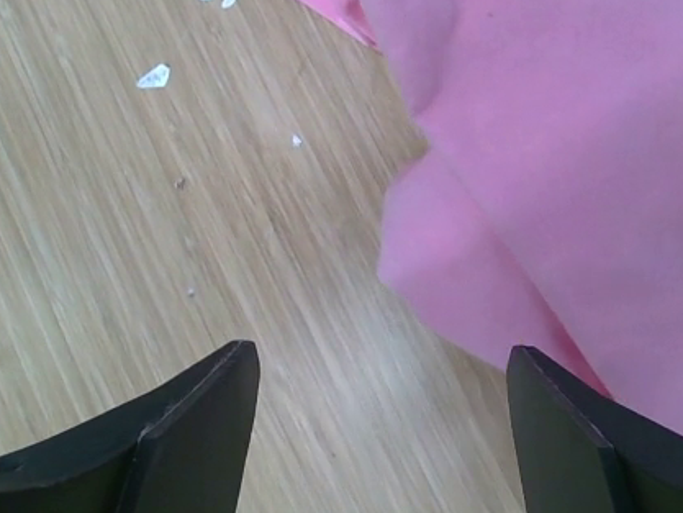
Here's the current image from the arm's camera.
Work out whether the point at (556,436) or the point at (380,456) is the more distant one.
the point at (380,456)

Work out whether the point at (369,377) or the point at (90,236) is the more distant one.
the point at (90,236)

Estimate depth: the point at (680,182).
149 mm

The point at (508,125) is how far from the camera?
164 mm

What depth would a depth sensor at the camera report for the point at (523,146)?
162 mm

